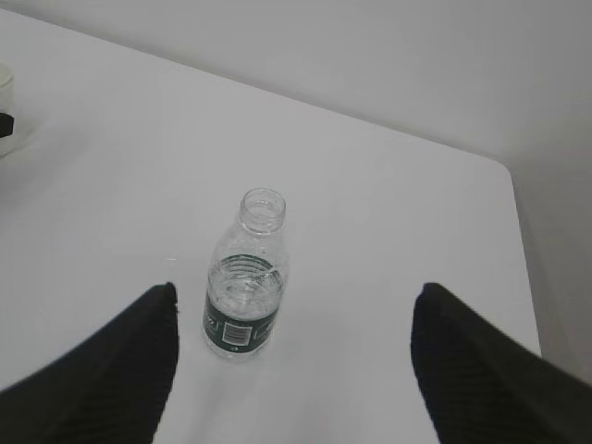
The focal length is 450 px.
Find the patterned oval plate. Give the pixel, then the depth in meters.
Not in this picture.

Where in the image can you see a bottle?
245,278

